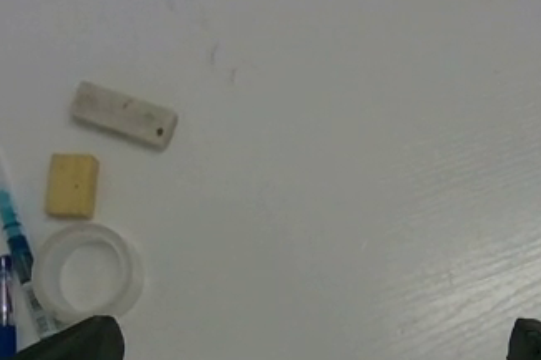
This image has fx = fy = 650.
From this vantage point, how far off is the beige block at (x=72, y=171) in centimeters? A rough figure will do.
Around 33 cm.
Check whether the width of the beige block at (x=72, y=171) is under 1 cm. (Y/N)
N.
